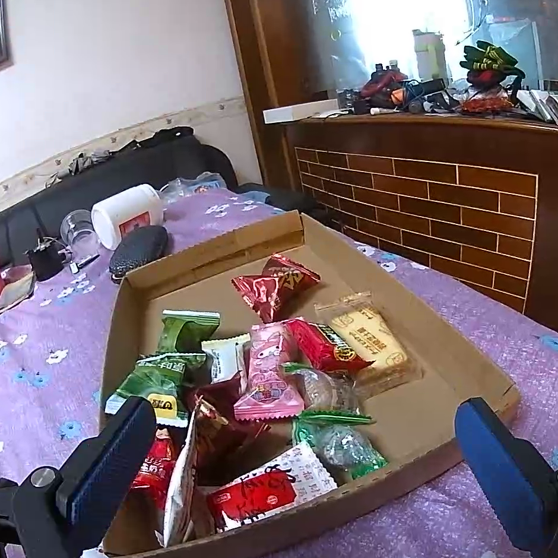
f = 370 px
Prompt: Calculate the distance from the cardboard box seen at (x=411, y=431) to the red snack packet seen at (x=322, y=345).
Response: about 7.2 centimeters

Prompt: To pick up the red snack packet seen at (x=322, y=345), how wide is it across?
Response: about 2.5 centimeters

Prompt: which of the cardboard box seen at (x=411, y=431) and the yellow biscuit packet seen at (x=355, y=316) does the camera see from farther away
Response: the yellow biscuit packet

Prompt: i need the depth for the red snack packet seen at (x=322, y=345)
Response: about 21.4 centimeters

